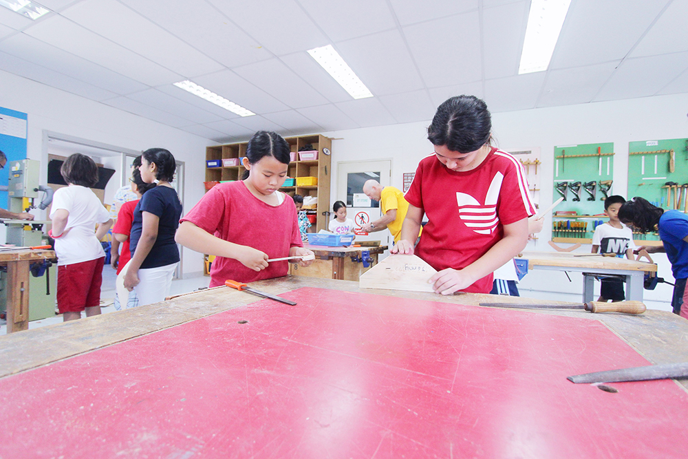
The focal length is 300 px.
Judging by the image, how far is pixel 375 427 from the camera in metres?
0.34

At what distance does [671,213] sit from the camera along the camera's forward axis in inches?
78.7

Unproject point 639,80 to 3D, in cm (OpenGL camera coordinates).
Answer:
(317, 160, -323)

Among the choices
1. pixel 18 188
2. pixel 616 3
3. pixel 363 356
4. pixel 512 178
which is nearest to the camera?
pixel 363 356

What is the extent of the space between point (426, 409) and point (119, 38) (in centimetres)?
375

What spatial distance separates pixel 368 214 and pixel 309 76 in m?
2.31

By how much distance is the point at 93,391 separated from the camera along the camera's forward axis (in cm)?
39

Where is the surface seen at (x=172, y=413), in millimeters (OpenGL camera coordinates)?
(-201, -216, -353)

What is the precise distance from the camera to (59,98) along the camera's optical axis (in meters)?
3.80

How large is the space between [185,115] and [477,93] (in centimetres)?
418

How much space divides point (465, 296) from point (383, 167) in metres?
4.16

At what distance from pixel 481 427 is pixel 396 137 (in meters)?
4.83

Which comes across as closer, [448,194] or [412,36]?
[448,194]

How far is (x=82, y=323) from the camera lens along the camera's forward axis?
2.09ft

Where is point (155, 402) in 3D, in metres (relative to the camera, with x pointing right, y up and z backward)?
(-0.23, -0.22, -0.37)

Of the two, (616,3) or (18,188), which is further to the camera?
(18,188)

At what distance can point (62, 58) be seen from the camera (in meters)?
3.08

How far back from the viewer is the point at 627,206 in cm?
237

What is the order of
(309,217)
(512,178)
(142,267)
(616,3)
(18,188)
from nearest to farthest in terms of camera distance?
(512,178)
(142,267)
(616,3)
(18,188)
(309,217)

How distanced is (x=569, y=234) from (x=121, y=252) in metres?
4.67

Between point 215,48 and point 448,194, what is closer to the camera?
point 448,194

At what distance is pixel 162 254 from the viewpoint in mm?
1790

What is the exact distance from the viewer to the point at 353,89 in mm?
3697
